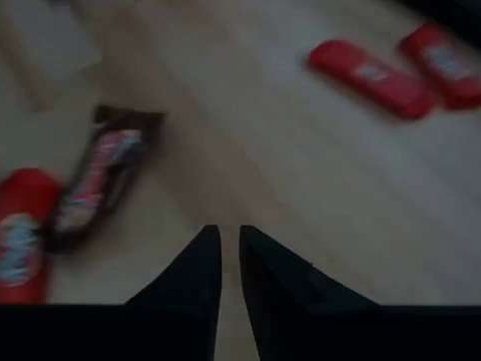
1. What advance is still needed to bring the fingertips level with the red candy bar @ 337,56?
Still 15.8 cm.
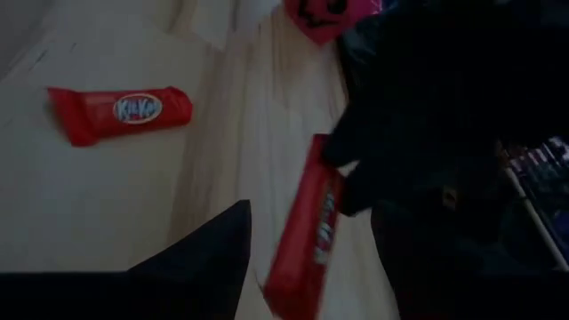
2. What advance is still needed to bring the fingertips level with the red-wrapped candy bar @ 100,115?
Still 8.4 cm.
